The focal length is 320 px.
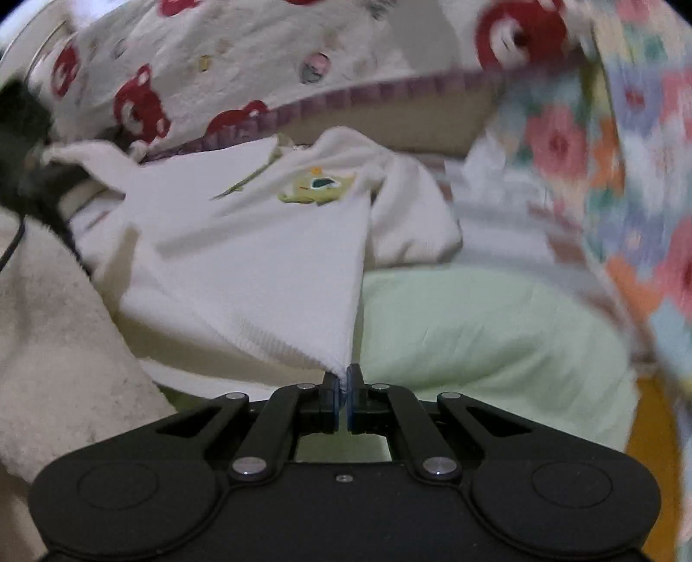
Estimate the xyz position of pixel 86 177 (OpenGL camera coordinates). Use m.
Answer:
(-0.616, 0.288, -0.551)

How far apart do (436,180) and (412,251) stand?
9.10 inches

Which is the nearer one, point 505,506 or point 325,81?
point 505,506

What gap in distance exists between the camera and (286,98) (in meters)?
0.62

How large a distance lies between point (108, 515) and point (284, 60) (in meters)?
0.77

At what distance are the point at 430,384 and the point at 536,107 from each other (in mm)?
602

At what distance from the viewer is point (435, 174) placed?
53.2 cm

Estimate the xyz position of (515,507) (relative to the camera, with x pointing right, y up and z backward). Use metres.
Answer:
(0.030, -0.036, -0.041)

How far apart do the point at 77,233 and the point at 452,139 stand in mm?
807

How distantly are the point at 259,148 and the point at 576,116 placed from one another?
638 millimetres

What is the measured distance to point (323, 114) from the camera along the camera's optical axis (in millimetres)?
630

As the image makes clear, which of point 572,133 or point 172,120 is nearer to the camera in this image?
point 572,133

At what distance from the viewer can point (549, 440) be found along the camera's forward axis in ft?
0.18

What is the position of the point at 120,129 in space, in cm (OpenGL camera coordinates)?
(-61.3, 46.2, -64.2)

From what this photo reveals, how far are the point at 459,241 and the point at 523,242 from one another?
0.10 meters

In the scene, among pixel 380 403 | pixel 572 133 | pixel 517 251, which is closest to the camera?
pixel 380 403

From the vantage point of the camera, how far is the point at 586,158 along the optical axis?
43.9 centimetres

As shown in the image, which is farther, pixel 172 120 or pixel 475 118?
pixel 172 120

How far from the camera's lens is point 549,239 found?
376mm

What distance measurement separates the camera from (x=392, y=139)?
644 millimetres

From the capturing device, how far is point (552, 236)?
0.38 meters

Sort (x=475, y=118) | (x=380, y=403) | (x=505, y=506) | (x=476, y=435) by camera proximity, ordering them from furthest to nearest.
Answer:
(x=475, y=118), (x=380, y=403), (x=476, y=435), (x=505, y=506)

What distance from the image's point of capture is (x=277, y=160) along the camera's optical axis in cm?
57.8
